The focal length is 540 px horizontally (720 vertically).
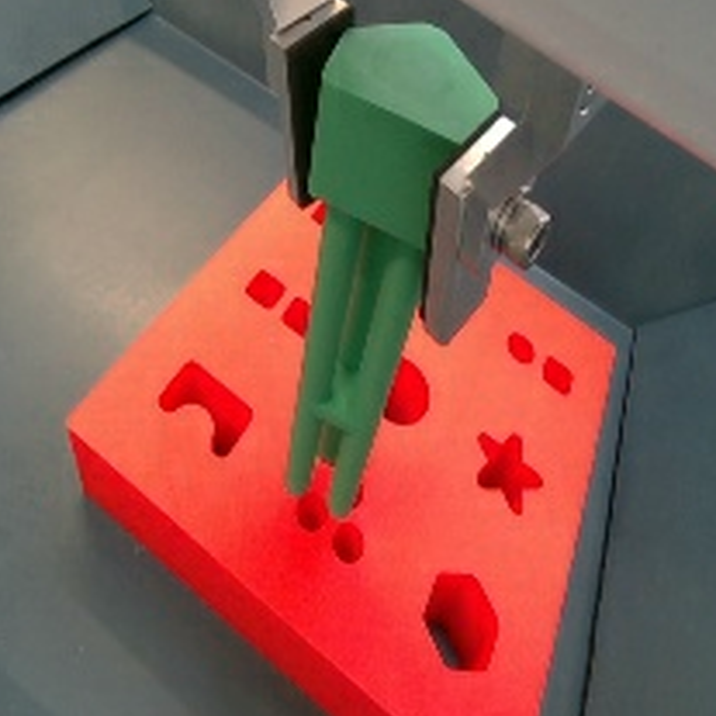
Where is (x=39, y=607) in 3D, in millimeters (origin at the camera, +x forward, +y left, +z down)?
(254, 150, 88)

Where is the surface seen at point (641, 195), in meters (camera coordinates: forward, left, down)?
(0.404, -0.214, -0.092)

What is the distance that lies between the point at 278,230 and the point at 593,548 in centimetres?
24.5

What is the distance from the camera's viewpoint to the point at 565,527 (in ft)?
0.917

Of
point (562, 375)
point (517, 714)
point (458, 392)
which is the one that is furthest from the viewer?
point (562, 375)

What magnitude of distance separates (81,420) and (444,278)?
199mm

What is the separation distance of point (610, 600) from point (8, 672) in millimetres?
308

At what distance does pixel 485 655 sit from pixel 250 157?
32.9 cm

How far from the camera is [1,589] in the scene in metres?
0.254

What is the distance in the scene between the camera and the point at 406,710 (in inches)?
8.69

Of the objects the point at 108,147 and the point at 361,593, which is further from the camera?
the point at 108,147

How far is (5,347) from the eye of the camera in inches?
12.27

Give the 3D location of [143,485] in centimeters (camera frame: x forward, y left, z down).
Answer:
(24.0, 9.5, 4.3)

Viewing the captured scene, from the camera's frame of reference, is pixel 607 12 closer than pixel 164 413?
Yes

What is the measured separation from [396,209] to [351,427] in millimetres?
74

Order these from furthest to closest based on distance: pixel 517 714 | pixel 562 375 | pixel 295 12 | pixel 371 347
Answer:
1. pixel 562 375
2. pixel 517 714
3. pixel 371 347
4. pixel 295 12

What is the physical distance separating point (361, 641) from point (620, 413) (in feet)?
0.848

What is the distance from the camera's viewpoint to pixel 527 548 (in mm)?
268

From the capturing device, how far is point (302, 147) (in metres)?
0.141

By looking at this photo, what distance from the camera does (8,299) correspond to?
327 mm

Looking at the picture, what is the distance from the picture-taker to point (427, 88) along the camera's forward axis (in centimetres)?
12.9

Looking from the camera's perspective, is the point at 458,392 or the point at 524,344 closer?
the point at 458,392

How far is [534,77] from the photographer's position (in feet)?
0.315
